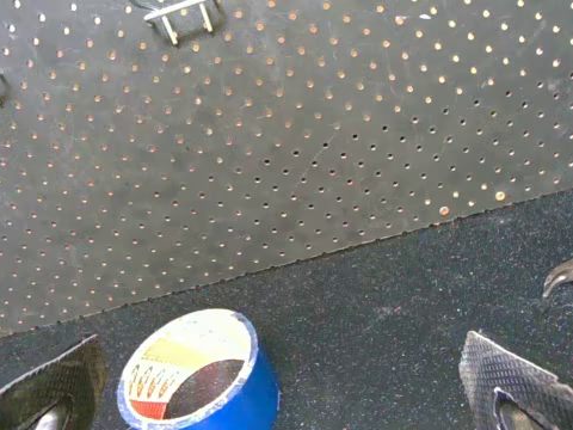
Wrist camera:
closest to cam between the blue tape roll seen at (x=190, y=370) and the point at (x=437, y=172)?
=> The blue tape roll seen at (x=190, y=370)
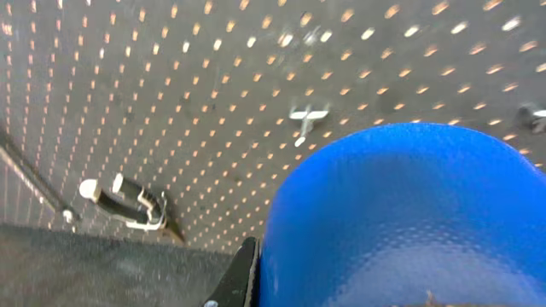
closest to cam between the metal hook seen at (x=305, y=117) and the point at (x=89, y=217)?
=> The metal hook seen at (x=305, y=117)
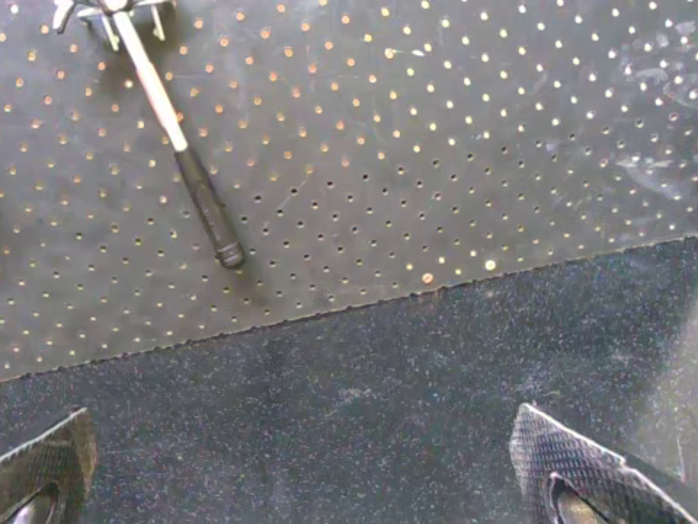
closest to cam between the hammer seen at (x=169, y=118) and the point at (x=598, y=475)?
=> The point at (x=598, y=475)
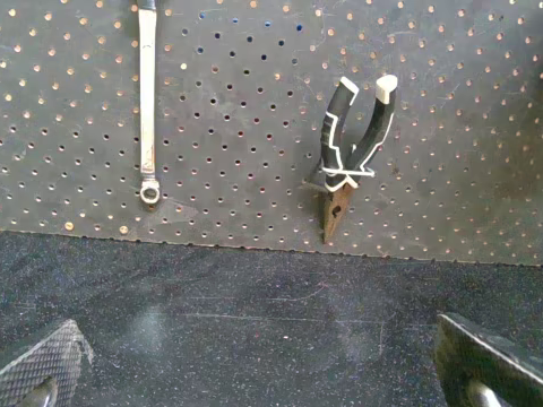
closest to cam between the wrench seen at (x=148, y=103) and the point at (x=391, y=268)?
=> The wrench seen at (x=148, y=103)
